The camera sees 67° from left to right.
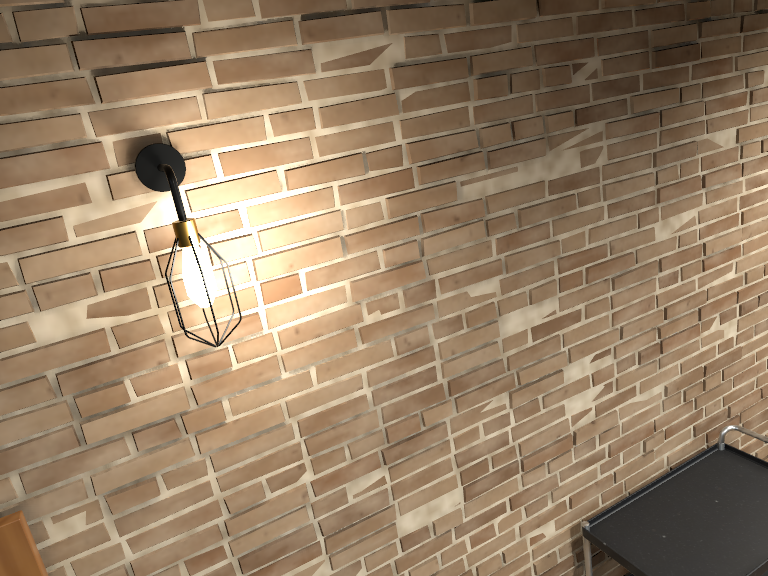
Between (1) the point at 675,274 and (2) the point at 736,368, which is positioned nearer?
(1) the point at 675,274

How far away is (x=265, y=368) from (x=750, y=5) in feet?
6.59

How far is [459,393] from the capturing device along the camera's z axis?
1.73 metres

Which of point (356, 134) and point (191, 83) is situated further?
point (356, 134)

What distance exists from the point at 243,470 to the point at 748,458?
6.258ft

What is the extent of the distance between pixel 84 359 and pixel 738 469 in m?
2.23

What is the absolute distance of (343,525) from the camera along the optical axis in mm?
1621

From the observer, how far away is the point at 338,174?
140.9 cm

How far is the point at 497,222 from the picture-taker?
166.3cm

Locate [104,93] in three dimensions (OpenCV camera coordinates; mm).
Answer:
(-551, -384, 1146)

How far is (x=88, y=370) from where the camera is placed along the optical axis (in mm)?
1234

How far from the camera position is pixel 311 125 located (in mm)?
1360

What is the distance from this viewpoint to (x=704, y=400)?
2315 mm

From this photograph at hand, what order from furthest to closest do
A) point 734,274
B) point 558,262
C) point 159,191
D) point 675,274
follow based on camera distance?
point 734,274, point 675,274, point 558,262, point 159,191

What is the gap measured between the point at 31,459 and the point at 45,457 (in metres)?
0.03

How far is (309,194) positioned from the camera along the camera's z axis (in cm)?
139.0

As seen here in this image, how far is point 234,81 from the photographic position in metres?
1.26

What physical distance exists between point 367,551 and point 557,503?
2.453ft

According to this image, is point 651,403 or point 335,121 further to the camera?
point 651,403

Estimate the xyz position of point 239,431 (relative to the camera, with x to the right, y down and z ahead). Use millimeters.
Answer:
(-354, 352, 1424)

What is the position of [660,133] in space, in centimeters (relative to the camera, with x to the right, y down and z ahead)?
(90.7, -50.7, 190.6)

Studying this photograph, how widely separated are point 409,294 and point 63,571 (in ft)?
3.40

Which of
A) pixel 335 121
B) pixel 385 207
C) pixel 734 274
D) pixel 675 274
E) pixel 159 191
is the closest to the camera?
pixel 159 191
